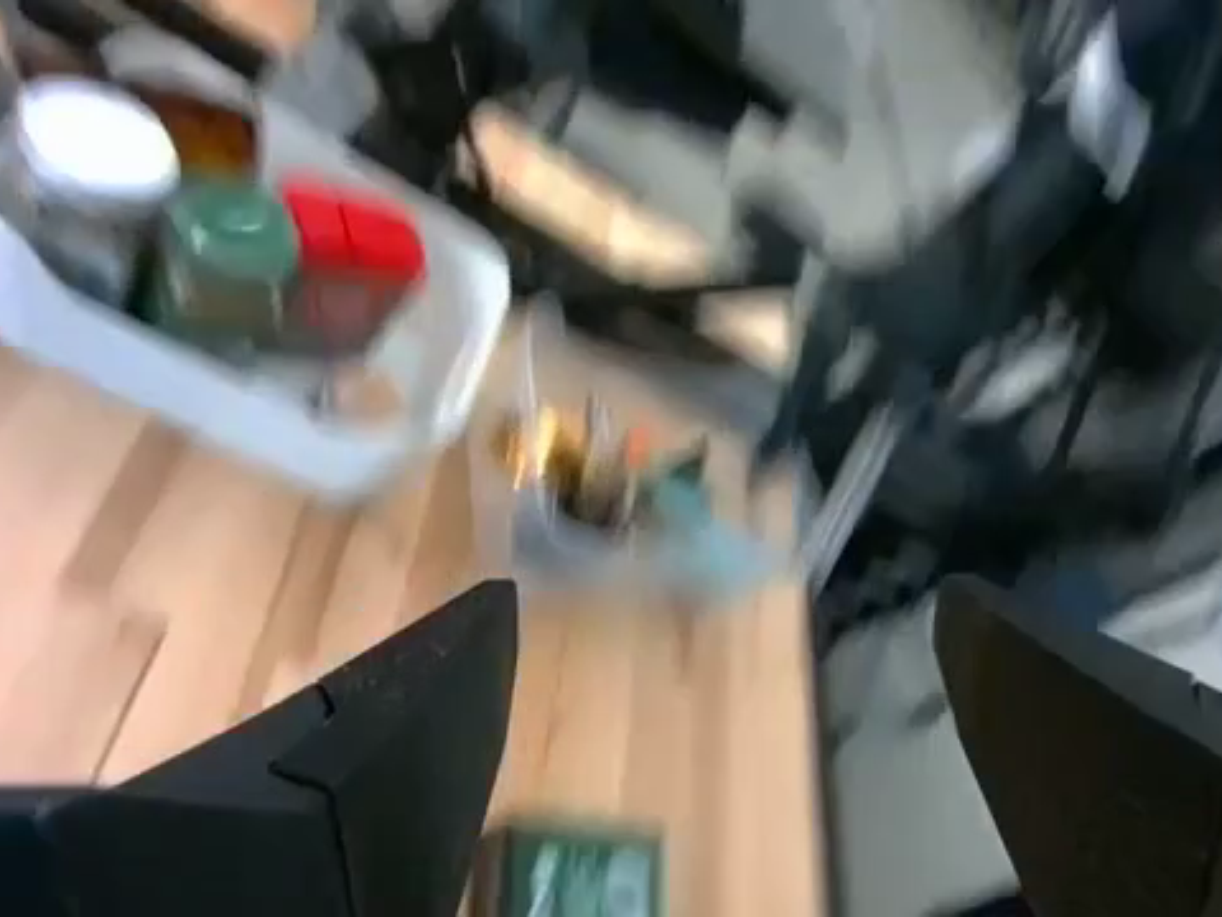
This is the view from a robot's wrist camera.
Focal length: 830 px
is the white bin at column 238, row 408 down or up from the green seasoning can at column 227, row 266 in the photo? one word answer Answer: down
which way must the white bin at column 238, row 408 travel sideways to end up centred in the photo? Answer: right
